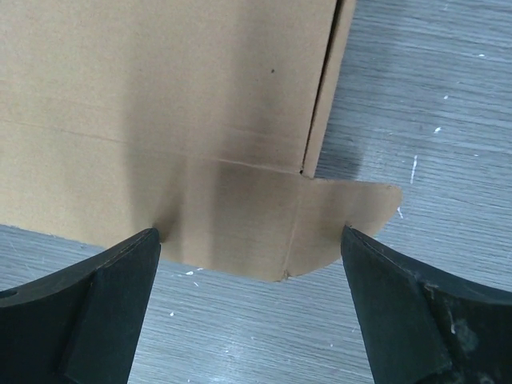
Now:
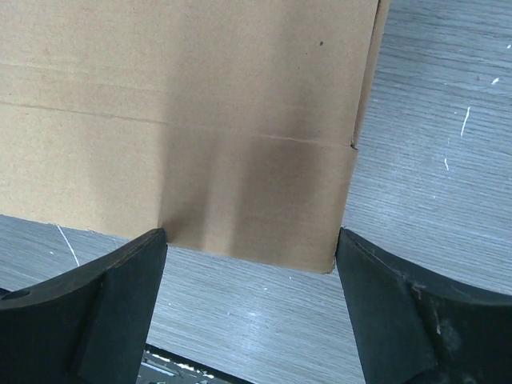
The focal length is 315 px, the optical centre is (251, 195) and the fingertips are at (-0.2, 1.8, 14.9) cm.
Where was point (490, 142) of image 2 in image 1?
[440, 188]
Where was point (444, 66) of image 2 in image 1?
[387, 116]
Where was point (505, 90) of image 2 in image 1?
[447, 139]
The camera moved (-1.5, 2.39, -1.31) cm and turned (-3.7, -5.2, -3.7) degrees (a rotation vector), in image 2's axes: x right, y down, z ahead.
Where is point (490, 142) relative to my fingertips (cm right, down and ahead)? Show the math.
Same point in image 1: (440, 188)
Lens distortion: small
Corrected for the turn = (440, 188) rotated by (3.7, 5.2, 3.7) degrees = (482, 181)
Parallax in y = 181 - 142 = 39 px
Pixels from centre = 181 - 195 = -14 px
Depth = (focal length * move down - pixels from centre * move ahead) / parallax = (315 * 2.39 - (-14) * (-1.31)) / 39 = (752.85 - 18.34) / 39 = 734.51 / 39 = 18.8 cm
Right of the camera: about 14.5 cm
Down from the camera: about -3.3 cm
From the fingertips = (right, down, depth) - fingertips = (14.5, -3.3, 18.8) - (-0.2, 1.8, 14.9) = (14.7, -5.1, 3.9) cm
Is that point where the fingertips would close? no
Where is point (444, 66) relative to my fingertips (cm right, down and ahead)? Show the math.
Same point in image 1: (387, 116)
Lens distortion: small
Corrected for the turn = (387, 116) rotated by (3.7, 5.2, 3.7) degrees = (431, 100)
Parallax in y = 100 - 66 = 34 px
Pixels from centre = 100 - 195 = -95 px
Depth = (focal length * move down - pixels from centre * move ahead) / parallax = (315 * 2.39 - (-95) * (-1.31)) / 34 = (752.85 - 124.45) / 34 = 628.4 / 34 = 18.5 cm
Right of the camera: about 11.5 cm
Down from the camera: about -7.7 cm
From the fingertips = (right, down, depth) - fingertips = (11.5, -7.7, 18.5) - (-0.2, 1.8, 14.9) = (11.7, -9.5, 3.6) cm
Is that point where the fingertips would close? no
